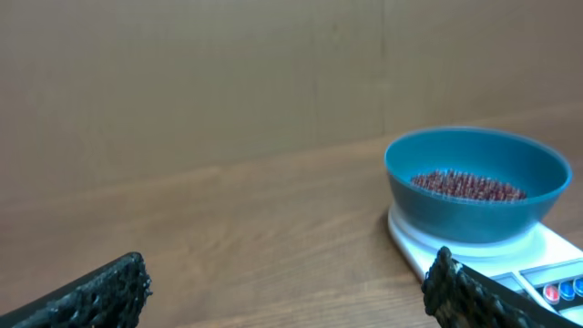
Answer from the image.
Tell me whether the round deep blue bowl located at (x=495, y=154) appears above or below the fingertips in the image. above
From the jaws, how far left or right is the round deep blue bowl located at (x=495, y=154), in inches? 9.7 inches to the right
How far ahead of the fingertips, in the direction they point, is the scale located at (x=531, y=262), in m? 0.140 meters
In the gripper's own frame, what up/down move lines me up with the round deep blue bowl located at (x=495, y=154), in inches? 2.9 inches down
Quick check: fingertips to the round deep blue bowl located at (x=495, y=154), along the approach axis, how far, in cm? 25.7 centimeters
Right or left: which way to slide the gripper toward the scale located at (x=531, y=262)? right
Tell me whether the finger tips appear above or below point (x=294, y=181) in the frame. below
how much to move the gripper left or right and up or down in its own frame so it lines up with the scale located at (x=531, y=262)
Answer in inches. 9.0 inches to the right / 5.3 inches down
